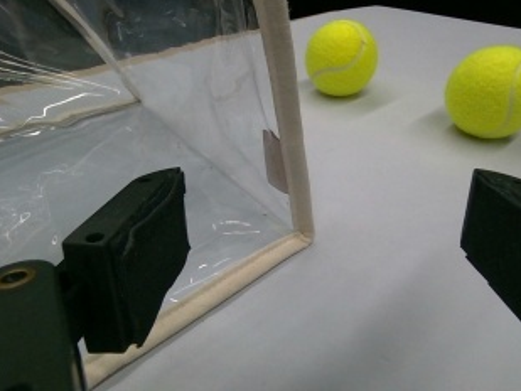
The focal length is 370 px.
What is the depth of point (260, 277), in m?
0.179
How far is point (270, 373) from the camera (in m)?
0.141
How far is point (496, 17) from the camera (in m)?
0.661
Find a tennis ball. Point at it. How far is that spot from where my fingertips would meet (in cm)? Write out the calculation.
Where the fingertips would meet: pixel (332, 195), depth ≈ 11.2 cm
Tennis ball: pixel (498, 85), depth ≈ 24.5 cm
Forward = object depth − fingertip depth = 24.5 − 11.2 = 13.3 cm
Right of the fingertips ≈ 12.3 cm
Down from the fingertips ≈ -7.2 cm
Straight-line distance = √(forward² + right² + down²) = √(13.3² + 12.3² + (-7.2)²) = 19.5 cm
